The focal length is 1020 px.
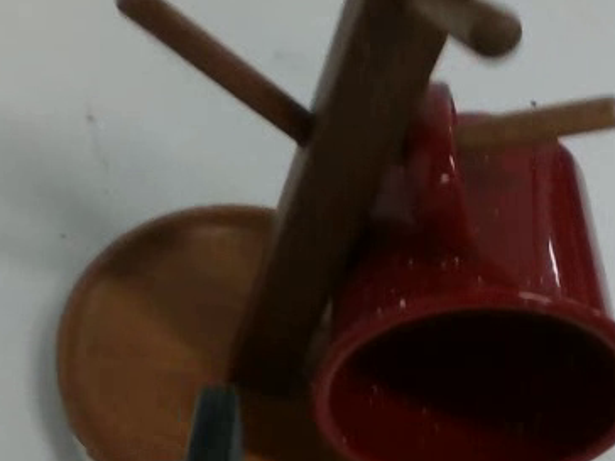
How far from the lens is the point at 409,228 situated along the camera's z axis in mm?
300

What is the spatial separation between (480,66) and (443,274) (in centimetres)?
28.9

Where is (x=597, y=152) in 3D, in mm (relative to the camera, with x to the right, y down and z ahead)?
(147, -39, 525)

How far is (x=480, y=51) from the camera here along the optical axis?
0.608ft

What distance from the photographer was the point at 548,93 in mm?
545

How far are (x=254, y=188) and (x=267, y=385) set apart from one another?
0.118 meters

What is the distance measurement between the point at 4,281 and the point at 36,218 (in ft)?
0.111

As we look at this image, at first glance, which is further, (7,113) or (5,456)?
(7,113)

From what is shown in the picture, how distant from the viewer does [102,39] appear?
1.616ft

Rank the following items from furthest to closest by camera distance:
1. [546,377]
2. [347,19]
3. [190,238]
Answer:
[190,238]
[546,377]
[347,19]

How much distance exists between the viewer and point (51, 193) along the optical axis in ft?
1.406

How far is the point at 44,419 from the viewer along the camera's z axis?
36.3 centimetres

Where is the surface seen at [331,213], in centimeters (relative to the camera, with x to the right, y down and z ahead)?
(0.7, -0.5, 29.4)

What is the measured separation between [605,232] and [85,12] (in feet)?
0.889

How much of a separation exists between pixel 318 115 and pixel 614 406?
12.8 cm

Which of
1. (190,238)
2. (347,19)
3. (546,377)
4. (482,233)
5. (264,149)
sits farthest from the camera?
(264,149)

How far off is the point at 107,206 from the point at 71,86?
0.071 meters

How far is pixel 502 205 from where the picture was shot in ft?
0.994

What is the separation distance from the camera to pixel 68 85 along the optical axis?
46.9 centimetres

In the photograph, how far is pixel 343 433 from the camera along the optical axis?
324 millimetres

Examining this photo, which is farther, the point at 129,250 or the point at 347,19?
the point at 129,250

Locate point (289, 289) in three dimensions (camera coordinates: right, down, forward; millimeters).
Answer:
(-6, 19, 323)

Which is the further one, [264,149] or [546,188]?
[264,149]
